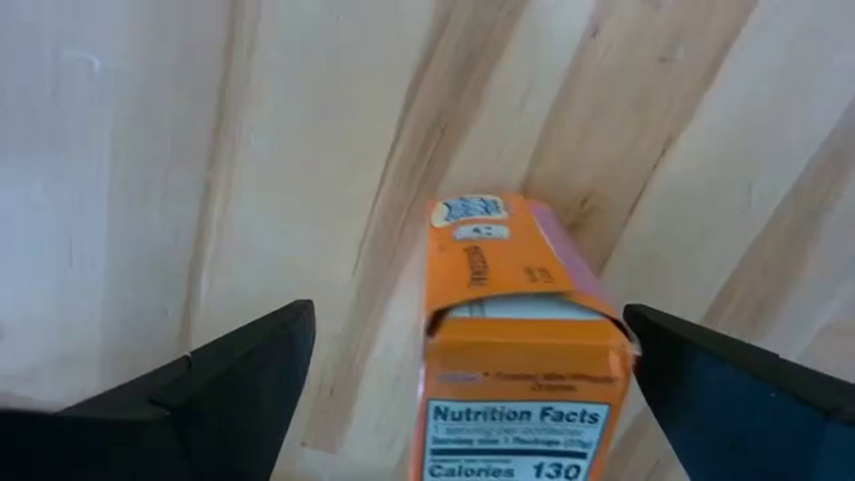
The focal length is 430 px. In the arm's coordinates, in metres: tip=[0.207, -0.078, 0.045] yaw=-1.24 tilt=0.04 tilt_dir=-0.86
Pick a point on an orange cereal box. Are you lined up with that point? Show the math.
Orange cereal box: pixel (529, 353)
Spot straight below the gripper: (471, 319)
Offset right in the picture ≈ 0.007 m
Offset up in the picture ≈ 0.009 m, ignoring height (the point only appears below the landing spot because of the viewpoint)
Picture right, in the arm's axes = (cos(yaw), sin(yaw)) = (cos(-1.24), sin(-1.24)) = (0.325, -0.946)
Picture up, in the arm's axes = (-sin(yaw), cos(yaw)) = (0.946, 0.325)
Move = offset right · picture right + offset up · picture up = 0.007 · (0.325, -0.946) + 0.009 · (0.946, 0.325) = (0.011, -0.004) m
Goal = tip + move = (0.207, -0.078) + (0.011, -0.004) = (0.218, -0.082) m
Distance to move = √(0.011² + (-0.004)²) = 0.012 m
Lined up (within 0.02 m)? 0.012 < 0.02, so yes
